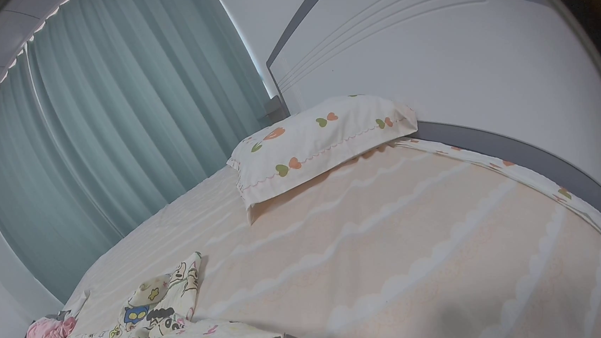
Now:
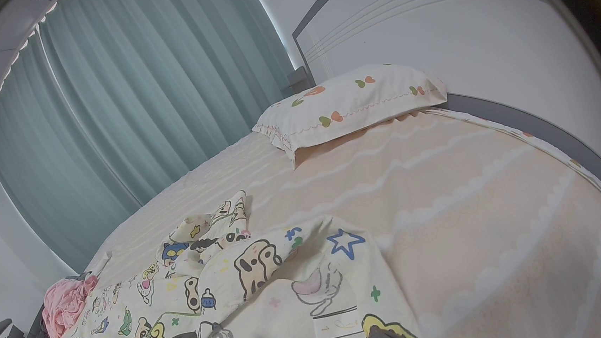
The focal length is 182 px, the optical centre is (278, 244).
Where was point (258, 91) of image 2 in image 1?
[235, 121]
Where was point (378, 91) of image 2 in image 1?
[341, 129]
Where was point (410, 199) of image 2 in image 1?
[356, 283]
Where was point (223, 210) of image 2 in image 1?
[178, 272]
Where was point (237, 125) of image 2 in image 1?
[215, 155]
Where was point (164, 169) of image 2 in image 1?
[142, 200]
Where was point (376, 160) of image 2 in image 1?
[330, 219]
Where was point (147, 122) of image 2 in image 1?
[127, 153]
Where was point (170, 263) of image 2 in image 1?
[130, 328]
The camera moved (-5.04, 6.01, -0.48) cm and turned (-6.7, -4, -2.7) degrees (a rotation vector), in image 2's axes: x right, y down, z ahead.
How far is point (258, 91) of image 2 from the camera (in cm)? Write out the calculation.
Match in image 1: (235, 121)
Lens distortion: too large to triangulate
Estimated depth ≈ 112.6 cm
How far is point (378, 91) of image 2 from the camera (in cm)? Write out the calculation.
Match in image 1: (341, 129)
Lens distortion: too large to triangulate
Estimated depth ≈ 26.7 cm
